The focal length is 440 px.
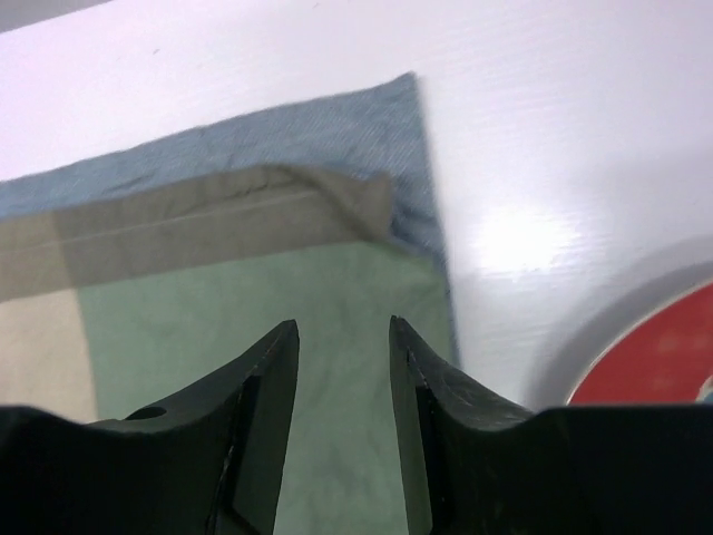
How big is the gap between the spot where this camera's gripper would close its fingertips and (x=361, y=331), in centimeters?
8.8

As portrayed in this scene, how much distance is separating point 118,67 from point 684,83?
1.020 ft

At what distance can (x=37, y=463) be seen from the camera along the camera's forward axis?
0.03m

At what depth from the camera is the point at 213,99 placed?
254 millimetres

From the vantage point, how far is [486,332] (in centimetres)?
22.8

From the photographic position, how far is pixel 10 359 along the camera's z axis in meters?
0.27

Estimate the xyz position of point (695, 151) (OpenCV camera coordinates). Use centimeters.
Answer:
(16.4, -5.8, 21.1)

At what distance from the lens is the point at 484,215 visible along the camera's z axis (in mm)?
228

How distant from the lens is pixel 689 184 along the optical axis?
0.21 meters

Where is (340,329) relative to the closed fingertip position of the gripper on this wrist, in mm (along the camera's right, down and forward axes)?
(-5, 12, 89)

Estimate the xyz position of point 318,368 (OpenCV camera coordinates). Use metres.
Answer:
(-0.022, 0.053, 0.241)

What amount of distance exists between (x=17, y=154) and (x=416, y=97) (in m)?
0.25

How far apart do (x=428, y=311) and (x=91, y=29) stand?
10.49 inches

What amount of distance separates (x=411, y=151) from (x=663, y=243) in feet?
0.43

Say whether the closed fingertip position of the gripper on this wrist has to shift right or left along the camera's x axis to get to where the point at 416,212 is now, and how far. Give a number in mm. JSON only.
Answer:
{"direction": "right", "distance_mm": 35}

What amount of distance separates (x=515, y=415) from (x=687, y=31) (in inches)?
9.46

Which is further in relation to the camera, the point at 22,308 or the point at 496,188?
the point at 22,308

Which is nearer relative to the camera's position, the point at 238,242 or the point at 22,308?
the point at 238,242

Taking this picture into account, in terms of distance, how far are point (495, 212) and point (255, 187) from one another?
130 mm

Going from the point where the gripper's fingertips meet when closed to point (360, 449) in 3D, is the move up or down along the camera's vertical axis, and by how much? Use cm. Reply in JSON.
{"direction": "down", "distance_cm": 7.7}

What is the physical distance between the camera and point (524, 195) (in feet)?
0.74

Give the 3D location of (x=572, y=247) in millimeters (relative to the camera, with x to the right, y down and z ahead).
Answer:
(108, -11, 221)

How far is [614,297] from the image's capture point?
0.22 meters

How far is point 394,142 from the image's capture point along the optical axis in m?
0.23

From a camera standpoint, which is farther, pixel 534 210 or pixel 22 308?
pixel 22 308
